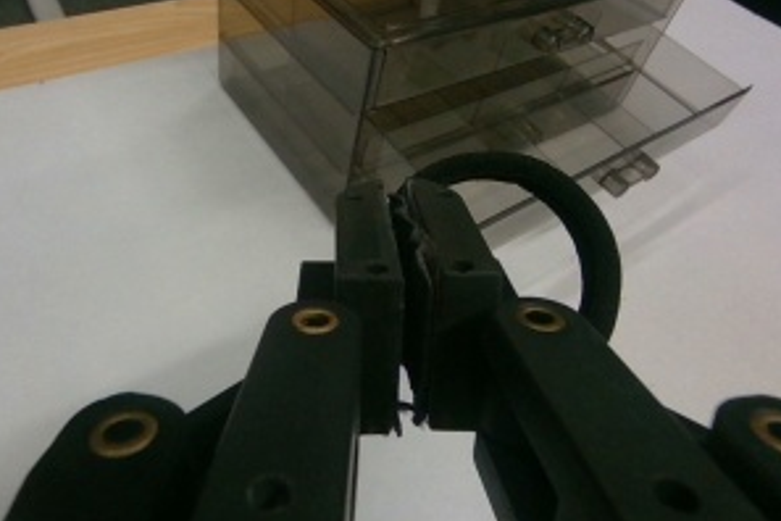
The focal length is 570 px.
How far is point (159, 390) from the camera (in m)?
0.223
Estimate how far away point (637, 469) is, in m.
0.050
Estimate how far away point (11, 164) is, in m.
0.288
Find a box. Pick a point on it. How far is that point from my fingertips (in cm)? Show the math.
Where the fingertips would meet: pixel (388, 248), depth ≈ 11.4 cm
Box: pixel (443, 22), depth ≈ 23.0 cm
Forward = object depth − fingertip depth = 23.0 − 11.4 = 11.6 cm
Right of the fingertips ≈ 3.2 cm
Down from the fingertips ≈ -8.4 cm
Total distance = √(forward² + right² + down²) = √(11.6² + 3.2² + (-8.4)²) = 14.7 cm
